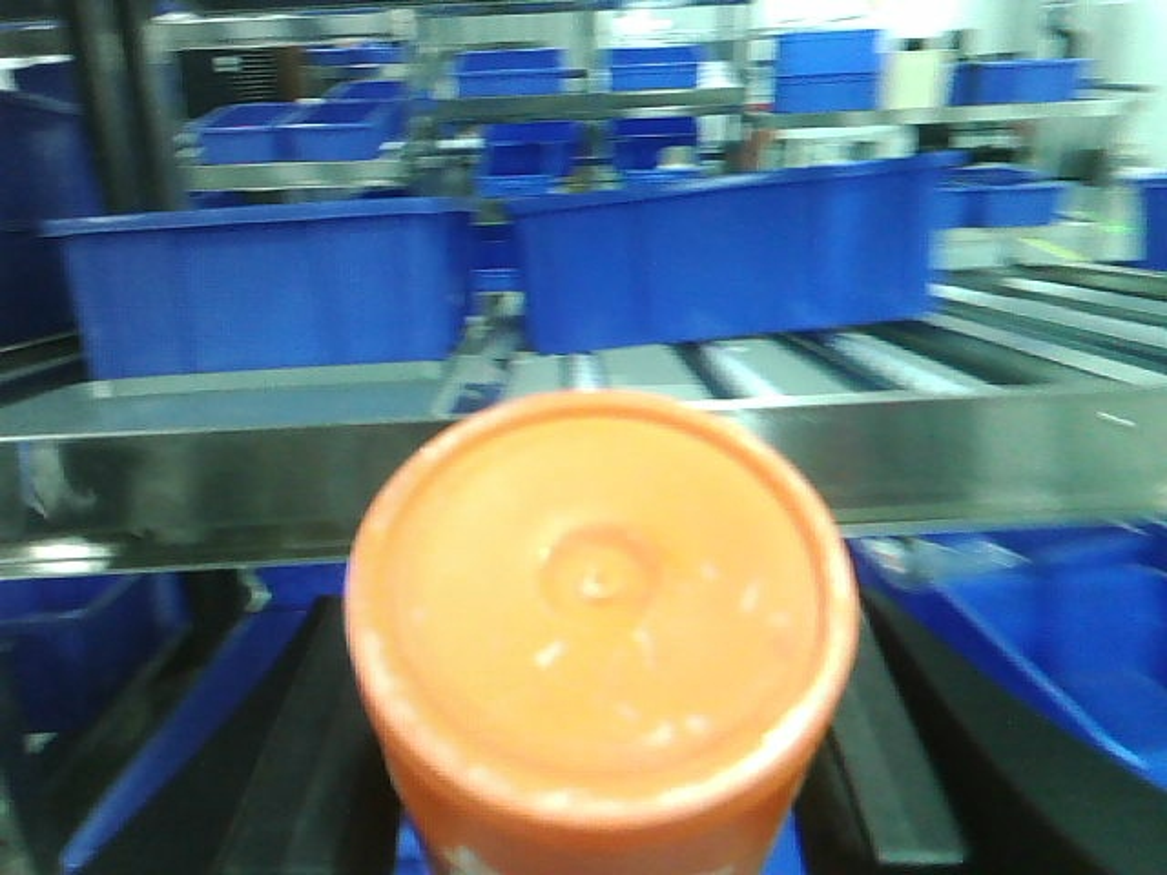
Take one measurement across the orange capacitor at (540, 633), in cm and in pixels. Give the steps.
True span ≈ 4.7 cm
Edges: (347, 633), (857, 633)
Span in the image = 857 − 347 = 510 px
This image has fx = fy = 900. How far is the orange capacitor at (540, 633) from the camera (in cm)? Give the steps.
Distance = focal length × true span ÷ span in the image = 900 × 4.7 ÷ 510 = 8.3 cm
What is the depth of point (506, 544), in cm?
8.9
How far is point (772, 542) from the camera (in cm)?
8.8
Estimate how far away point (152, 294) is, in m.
0.84
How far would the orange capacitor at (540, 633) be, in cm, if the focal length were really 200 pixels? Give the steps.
Distance = focal length × true span ÷ span in the image = 200 × 4.7 ÷ 510 = 1.8 cm
